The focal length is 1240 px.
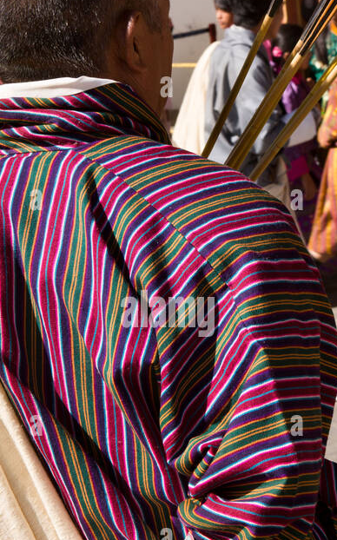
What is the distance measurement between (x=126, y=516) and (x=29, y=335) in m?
0.23

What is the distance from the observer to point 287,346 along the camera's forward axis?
123cm

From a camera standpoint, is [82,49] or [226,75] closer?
[82,49]

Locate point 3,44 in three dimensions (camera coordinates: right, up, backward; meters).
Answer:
(-0.19, 0.26, -1.44)

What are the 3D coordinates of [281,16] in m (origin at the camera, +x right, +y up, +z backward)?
(0.61, 1.37, -6.83)

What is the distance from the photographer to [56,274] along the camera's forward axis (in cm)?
134

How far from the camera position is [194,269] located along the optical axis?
1.25m

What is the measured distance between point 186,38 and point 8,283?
12.2 metres

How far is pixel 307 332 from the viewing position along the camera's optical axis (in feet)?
4.10

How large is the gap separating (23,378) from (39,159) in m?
0.25

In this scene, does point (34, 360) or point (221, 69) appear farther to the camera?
point (221, 69)

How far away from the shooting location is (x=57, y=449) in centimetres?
138

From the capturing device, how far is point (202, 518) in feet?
4.07

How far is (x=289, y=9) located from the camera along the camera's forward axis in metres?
7.66

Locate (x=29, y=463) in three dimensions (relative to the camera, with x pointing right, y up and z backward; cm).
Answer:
(-15, -21, -136)

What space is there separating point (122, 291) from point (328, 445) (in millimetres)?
3597

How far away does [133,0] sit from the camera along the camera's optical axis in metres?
1.43

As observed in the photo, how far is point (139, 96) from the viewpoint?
1.45 metres

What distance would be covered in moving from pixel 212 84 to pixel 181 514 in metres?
4.26

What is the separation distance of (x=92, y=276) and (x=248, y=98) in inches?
154

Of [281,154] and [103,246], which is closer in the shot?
[103,246]
